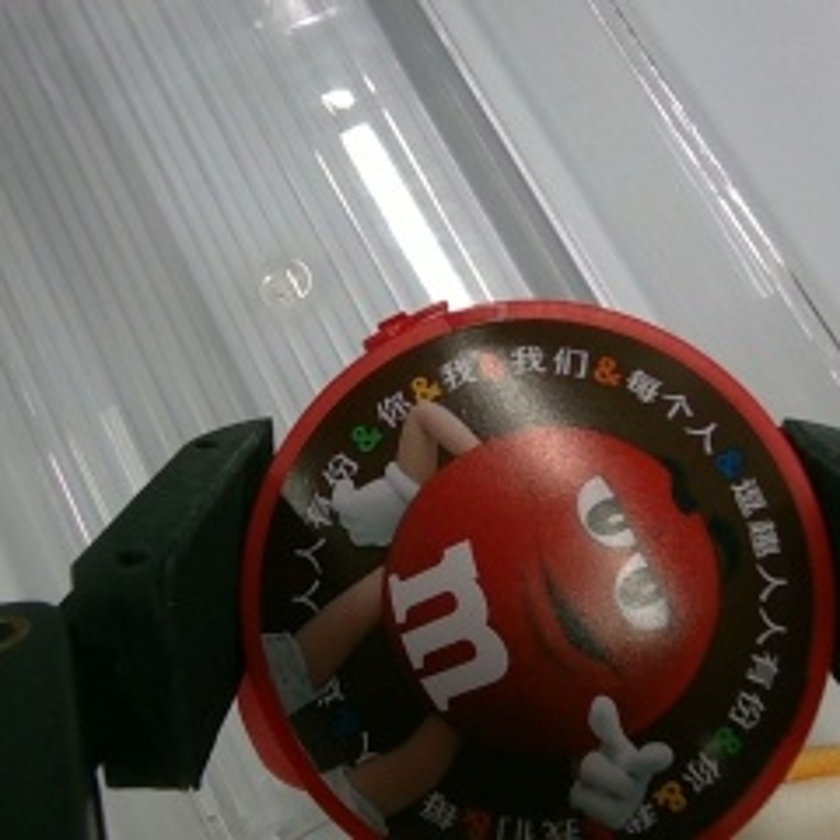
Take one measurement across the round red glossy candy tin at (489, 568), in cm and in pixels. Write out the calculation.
Real span ~ 6.1 cm
Edge pixels: (246, 568), (827, 568)
Span in pixels = 827 - 246 = 581 px
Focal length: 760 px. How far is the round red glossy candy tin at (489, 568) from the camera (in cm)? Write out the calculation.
Depth = focal length * real span / span in pixels = 760 * 6.1 / 581 = 8.0 cm
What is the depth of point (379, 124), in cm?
21.8
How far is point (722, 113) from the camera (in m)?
0.22
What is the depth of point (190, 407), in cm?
20.0
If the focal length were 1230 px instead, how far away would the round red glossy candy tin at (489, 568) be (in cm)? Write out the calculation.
Depth = focal length * real span / span in pixels = 1230 * 6.1 / 581 = 12.9 cm
